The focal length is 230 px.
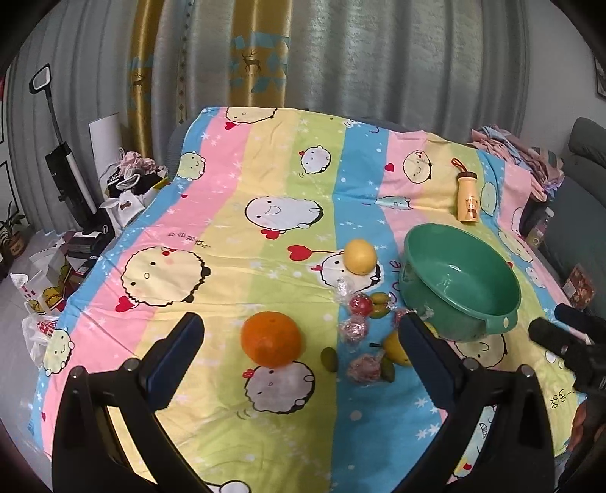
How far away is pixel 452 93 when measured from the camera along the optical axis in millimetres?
793

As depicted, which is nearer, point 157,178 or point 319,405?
point 319,405

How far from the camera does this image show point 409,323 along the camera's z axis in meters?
0.10

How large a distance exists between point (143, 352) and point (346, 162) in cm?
58.0

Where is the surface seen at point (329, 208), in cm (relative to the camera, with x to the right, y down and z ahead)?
(5.9, -9.1, 52.6)

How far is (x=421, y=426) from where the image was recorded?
0.542ft

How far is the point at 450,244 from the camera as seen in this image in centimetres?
35.8

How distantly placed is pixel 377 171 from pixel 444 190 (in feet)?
0.70

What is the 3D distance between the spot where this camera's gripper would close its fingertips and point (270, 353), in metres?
0.11

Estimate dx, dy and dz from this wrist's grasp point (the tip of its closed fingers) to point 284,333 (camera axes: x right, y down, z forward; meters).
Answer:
(-0.020, 0.051, 0.091)

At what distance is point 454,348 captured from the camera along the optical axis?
24.4 centimetres

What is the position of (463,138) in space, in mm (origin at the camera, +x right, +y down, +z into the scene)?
(845, -580, 914)

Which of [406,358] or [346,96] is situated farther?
[346,96]

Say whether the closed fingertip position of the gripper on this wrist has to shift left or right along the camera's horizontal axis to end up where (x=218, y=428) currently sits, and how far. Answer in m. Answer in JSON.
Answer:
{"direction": "left", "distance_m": 0.081}

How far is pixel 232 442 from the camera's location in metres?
0.15

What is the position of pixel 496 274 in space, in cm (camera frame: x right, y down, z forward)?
(32.9, 4.5, 29.5)

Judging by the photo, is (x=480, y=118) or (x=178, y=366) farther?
(x=480, y=118)

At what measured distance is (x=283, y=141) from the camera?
0.55 meters

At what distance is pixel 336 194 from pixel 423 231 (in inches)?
11.67

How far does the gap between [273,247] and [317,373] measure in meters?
0.23

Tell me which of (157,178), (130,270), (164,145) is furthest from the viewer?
(164,145)

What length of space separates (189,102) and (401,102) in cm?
94.4

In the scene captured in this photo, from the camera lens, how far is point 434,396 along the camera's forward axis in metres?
0.06

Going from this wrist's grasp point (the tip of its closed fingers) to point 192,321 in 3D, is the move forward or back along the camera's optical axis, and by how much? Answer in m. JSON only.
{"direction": "back", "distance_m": 0.037}

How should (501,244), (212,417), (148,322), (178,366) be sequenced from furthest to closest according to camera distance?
1. (501,244)
2. (148,322)
3. (212,417)
4. (178,366)

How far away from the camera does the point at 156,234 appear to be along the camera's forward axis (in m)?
0.38

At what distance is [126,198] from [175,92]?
0.59m
